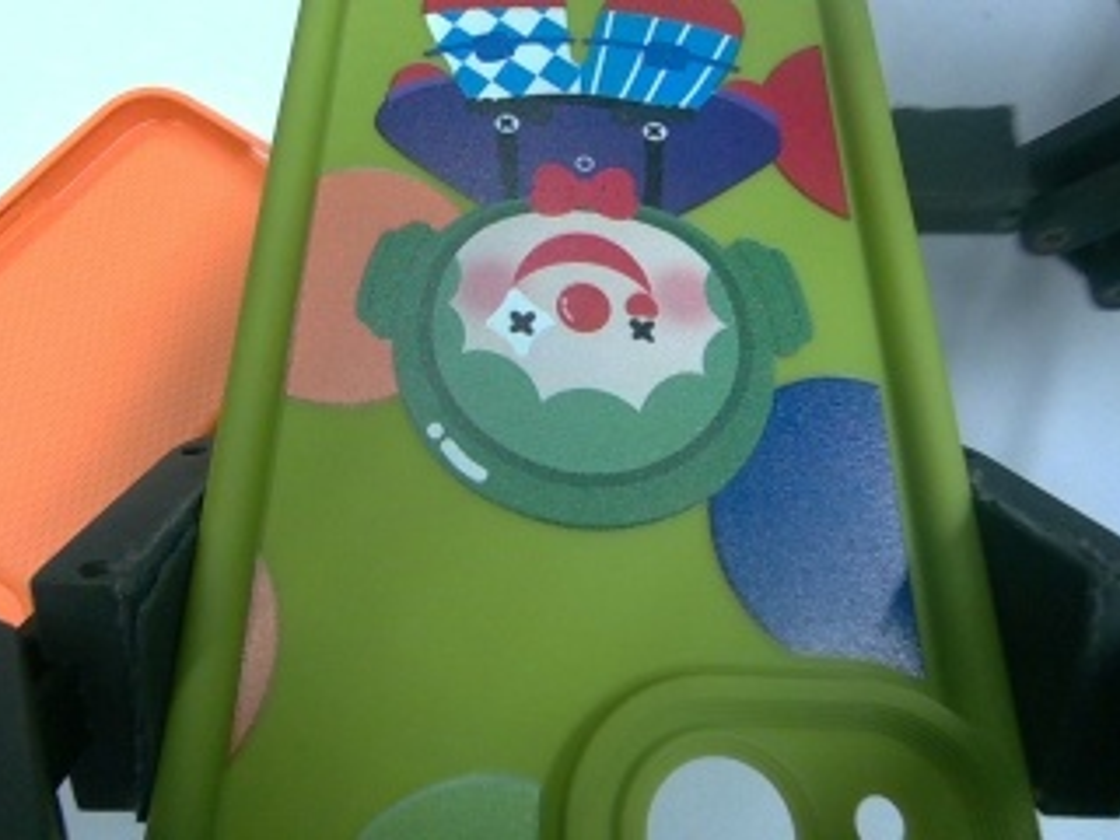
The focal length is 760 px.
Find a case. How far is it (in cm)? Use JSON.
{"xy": [579, 579], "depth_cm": 6.6}
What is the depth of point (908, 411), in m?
0.07
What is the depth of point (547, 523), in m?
0.07
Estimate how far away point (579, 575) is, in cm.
6.6
